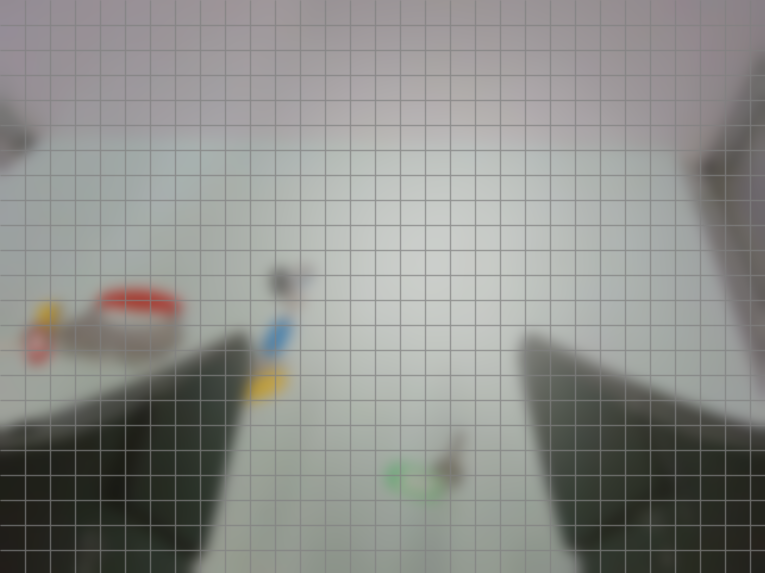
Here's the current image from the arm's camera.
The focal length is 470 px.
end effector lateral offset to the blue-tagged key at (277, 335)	left by 4.7 inches
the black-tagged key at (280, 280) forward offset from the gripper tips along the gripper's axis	11.2 inches
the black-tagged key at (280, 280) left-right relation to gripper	left
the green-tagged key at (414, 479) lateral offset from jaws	right by 1.0 inches
